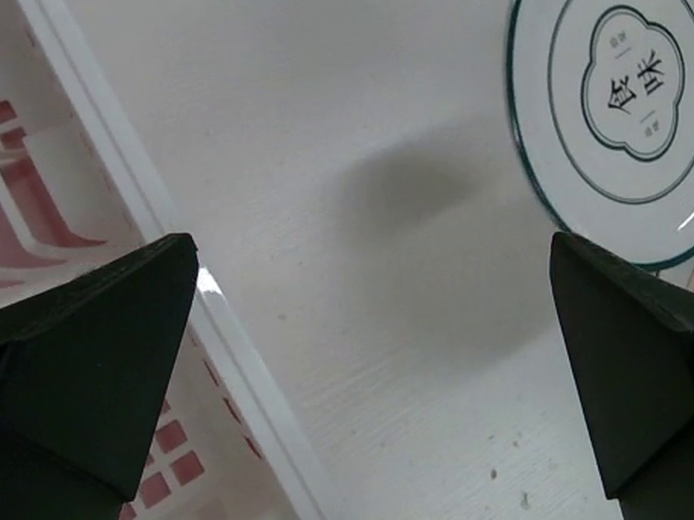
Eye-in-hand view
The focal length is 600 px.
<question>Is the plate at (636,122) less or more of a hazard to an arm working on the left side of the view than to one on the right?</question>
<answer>less</answer>
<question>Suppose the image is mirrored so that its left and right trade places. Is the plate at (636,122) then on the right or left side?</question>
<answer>left</answer>
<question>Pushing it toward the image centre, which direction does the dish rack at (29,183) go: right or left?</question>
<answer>right</answer>
